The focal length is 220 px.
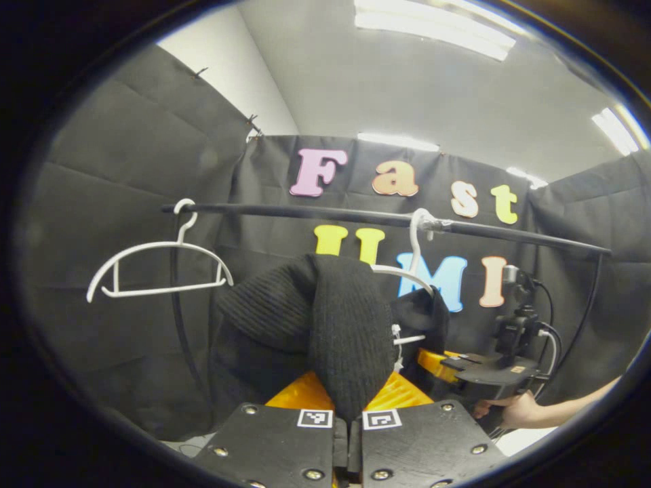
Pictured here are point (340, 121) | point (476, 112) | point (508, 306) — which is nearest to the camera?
point (508, 306)

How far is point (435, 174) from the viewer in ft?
3.174

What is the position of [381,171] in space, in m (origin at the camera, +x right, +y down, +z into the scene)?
(0.302, -0.462, 1.109)

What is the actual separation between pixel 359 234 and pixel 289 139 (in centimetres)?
99.7

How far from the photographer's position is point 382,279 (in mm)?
924

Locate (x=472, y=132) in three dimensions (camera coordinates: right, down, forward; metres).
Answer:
(1.996, -1.804, 2.106)

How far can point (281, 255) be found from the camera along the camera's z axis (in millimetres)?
1028

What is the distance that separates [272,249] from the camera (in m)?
1.047

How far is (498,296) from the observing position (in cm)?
68.2

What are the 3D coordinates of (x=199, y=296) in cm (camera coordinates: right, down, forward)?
(-65.0, 29.7, 94.4)

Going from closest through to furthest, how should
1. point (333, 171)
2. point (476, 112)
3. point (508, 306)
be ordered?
point (508, 306) → point (333, 171) → point (476, 112)

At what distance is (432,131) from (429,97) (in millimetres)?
694

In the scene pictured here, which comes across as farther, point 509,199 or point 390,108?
point 390,108

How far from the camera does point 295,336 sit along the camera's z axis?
0.390ft

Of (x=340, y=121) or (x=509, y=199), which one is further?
(x=340, y=121)

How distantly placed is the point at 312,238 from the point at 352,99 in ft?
9.000

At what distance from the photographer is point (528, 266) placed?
0.619m

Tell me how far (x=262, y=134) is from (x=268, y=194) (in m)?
0.742

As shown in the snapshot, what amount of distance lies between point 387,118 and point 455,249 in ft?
9.134

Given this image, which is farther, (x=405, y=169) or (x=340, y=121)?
(x=340, y=121)

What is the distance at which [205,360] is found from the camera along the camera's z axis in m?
0.862

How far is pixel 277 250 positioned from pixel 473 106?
2.943 m

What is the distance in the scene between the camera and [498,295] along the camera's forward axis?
68.2 cm
